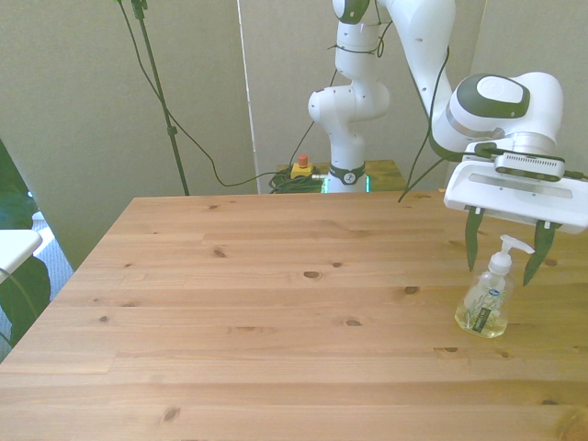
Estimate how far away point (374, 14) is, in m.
0.79
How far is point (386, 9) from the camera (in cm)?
78.4
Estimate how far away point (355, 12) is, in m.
0.78
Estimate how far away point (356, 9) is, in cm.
76.8
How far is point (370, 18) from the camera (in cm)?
80.5
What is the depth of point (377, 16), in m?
0.80
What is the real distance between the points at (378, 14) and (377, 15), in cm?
0.3
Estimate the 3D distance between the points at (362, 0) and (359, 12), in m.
0.03
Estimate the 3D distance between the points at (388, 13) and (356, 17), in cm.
7.3
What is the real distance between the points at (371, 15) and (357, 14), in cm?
3.6
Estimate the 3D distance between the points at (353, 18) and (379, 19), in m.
0.07
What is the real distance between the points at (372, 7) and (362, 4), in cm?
3.0
